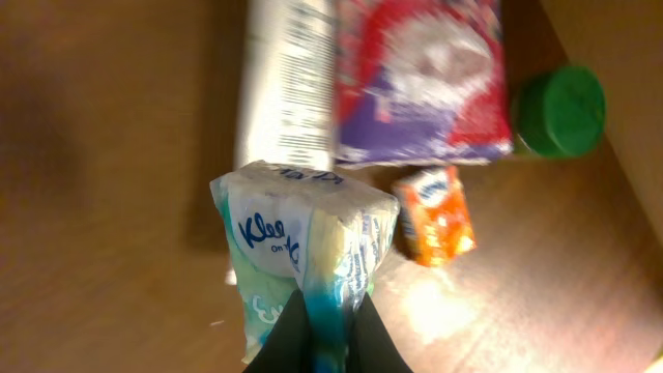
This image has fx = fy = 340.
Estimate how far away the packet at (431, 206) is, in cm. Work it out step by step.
Real span ≈ 7.8 cm
Opposite edges: (423, 171), (445, 261)
Span in the image = √((445 - 423)² + (261 - 171)²) = 93 px
Distance = focal length × real span / span in the image = 340 × 7.8 / 93 = 28.5 cm
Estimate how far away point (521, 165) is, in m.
0.343
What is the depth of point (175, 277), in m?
0.230
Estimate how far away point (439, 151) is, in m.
0.235
